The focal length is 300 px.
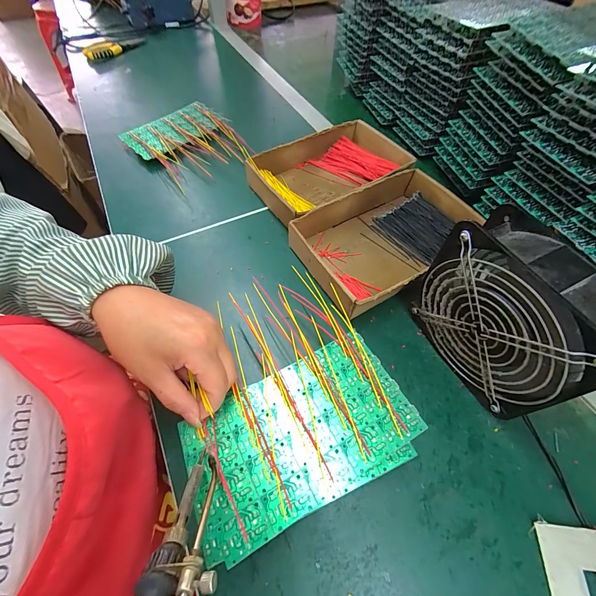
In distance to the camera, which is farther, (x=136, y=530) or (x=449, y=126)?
(x=449, y=126)

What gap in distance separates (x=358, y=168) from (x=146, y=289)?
0.41m

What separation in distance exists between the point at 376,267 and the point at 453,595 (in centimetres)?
32.4

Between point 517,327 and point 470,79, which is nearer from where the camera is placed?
point 517,327

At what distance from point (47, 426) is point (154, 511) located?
108 mm

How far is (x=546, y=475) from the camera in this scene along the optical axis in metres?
0.28

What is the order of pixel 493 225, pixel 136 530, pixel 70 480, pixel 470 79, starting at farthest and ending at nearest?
pixel 470 79, pixel 493 225, pixel 136 530, pixel 70 480

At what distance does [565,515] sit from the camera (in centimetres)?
26.3

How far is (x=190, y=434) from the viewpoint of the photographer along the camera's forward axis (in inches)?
9.62

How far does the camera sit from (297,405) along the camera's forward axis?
0.848 feet

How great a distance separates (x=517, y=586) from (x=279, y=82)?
0.90m

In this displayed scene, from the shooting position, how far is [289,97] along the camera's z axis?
668mm

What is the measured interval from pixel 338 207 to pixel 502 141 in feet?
0.84

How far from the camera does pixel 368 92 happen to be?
66.1 centimetres

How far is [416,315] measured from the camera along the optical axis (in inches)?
14.10

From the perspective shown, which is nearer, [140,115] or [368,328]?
[368,328]

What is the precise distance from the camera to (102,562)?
7.54 inches

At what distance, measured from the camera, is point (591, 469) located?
285 mm

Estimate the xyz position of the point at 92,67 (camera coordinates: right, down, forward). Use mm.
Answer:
(-528, -591, 772)

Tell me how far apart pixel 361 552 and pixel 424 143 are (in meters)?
0.60

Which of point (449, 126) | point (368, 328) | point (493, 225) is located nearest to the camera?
point (493, 225)

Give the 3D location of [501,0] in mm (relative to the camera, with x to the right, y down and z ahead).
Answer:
(320, -467, 474)

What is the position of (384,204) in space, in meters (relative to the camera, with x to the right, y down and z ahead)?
(0.138, -0.149, 0.478)
